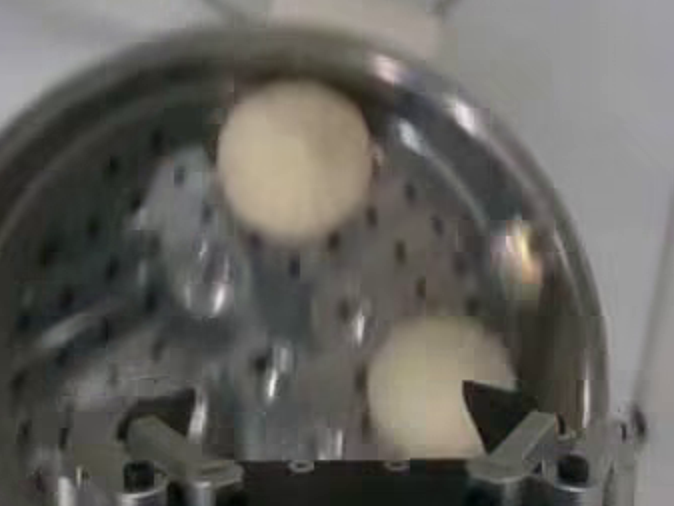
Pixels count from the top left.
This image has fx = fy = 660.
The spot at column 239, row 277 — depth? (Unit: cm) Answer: Estimated at 33.5 cm.
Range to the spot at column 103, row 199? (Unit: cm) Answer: Roughly 32.3 cm from the viewpoint.
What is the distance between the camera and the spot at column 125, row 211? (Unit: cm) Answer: About 32.5 cm from the camera.
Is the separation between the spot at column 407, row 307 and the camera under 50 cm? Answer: Yes
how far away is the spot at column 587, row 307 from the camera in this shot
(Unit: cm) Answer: 30.1 cm.
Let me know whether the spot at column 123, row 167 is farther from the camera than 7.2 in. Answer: Yes
